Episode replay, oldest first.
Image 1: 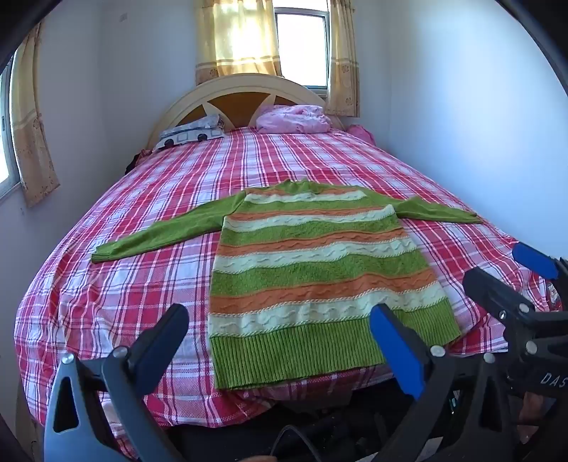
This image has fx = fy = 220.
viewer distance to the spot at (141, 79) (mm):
1292
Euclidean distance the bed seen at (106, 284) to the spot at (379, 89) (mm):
2547
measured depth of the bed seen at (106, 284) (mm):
347
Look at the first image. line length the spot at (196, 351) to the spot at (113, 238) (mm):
436
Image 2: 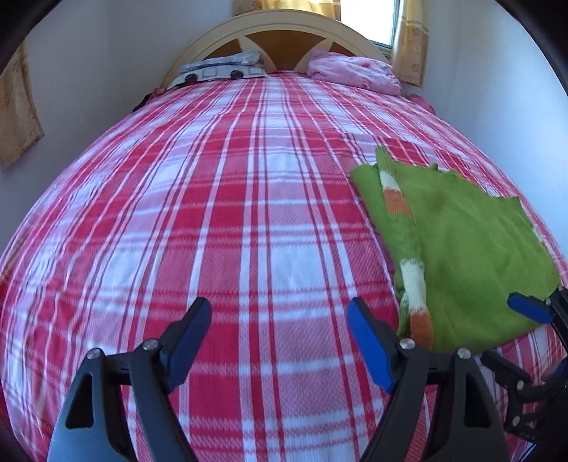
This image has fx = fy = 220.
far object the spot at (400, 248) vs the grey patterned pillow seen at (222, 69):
grey patterned pillow seen at (222, 69)
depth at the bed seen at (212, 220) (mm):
205
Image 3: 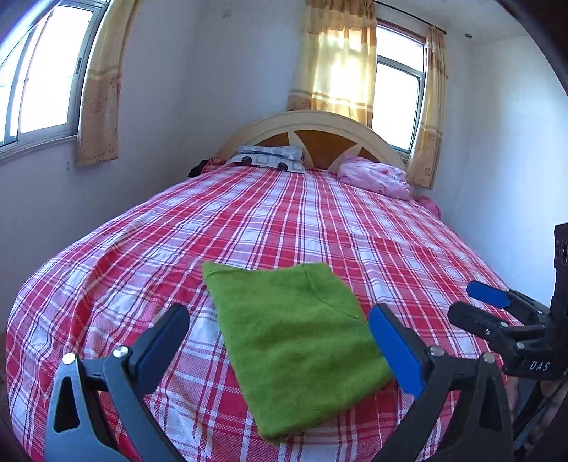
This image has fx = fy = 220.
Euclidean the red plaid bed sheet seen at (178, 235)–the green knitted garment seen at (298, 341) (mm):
403
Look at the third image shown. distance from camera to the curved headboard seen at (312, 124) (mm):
1623
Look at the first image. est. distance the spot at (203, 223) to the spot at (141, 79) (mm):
1998
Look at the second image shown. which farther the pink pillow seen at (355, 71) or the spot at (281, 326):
pink pillow seen at (355, 71)
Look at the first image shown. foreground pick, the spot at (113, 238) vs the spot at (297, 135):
spot at (113, 238)
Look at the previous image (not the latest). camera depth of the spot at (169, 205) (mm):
222
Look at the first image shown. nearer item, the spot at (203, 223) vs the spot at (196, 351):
spot at (196, 351)
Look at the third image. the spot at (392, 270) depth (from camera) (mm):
496
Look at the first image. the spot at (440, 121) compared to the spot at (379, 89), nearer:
spot at (440, 121)
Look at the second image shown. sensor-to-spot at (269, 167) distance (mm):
266
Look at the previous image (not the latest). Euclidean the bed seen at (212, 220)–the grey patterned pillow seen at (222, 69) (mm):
1243
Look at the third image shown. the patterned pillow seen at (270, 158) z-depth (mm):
1520
